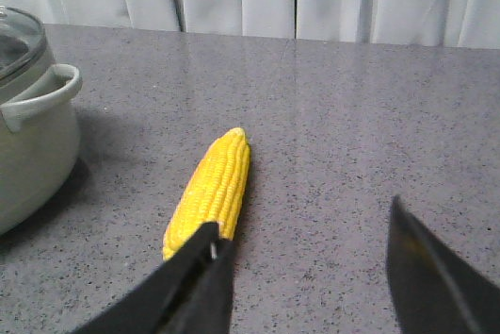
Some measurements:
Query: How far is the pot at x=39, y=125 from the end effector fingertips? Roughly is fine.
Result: 0.34 meters.
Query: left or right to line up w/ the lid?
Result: Left.
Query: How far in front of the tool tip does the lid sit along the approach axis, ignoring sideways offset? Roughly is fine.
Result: 0.34 meters.
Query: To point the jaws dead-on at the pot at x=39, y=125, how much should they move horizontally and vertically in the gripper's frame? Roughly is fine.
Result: 0.21 meters left and 0.06 meters down.
